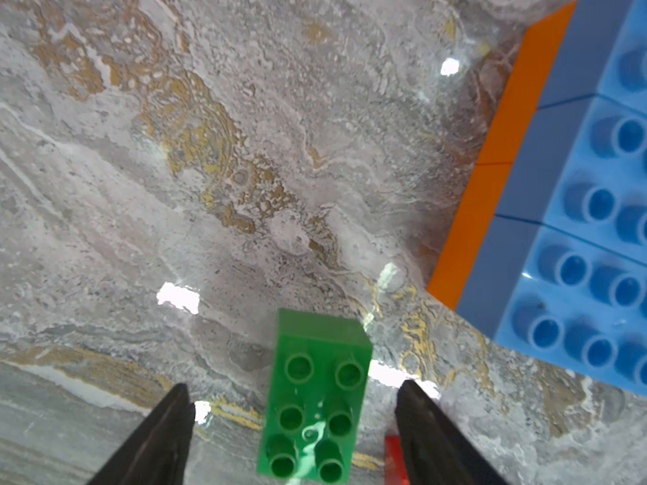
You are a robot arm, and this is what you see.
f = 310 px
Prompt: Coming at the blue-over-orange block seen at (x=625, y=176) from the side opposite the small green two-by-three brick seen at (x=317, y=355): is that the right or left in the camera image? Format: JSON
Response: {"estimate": "right"}

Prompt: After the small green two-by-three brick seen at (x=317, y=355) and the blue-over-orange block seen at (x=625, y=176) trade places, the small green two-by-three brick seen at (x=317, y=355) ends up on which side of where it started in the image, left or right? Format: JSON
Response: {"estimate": "right"}

